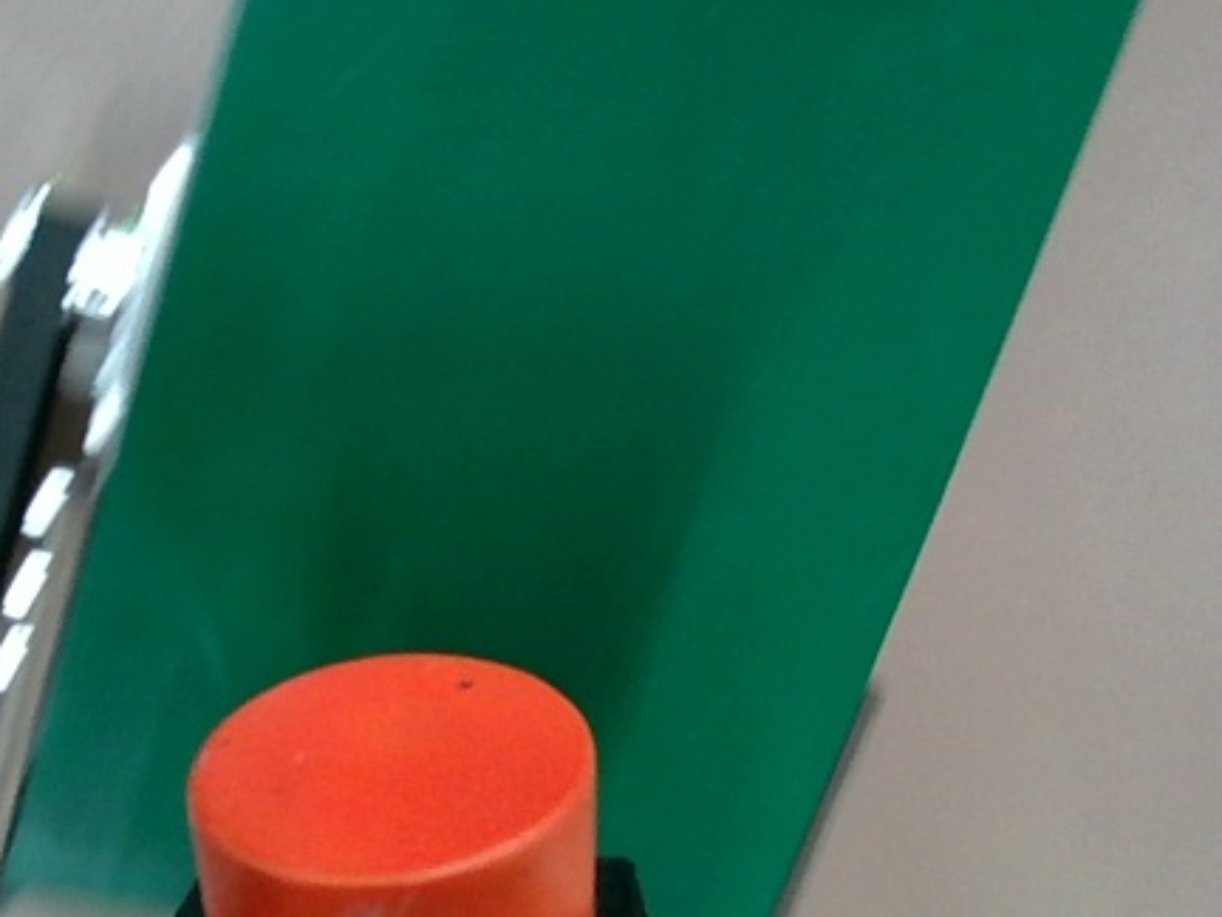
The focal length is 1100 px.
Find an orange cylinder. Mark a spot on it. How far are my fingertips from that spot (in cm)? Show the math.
Where the fingertips would meet: pixel (421, 916), depth ≈ 16.4 cm
Orange cylinder: pixel (397, 802), depth ≈ 11.7 cm
Ahead = object depth − fingertip depth = 11.7 − 16.4 = -4.7 cm
Right of the fingertips ≈ 0.0 cm
Down from the fingertips ≈ -3.0 cm
Distance = √(ahead² + right² + down²) = √((-4.7)² + 0.0² + (-3.0)²) = 5.6 cm
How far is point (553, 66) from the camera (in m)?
0.175
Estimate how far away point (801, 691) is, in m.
0.212
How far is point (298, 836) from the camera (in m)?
0.113
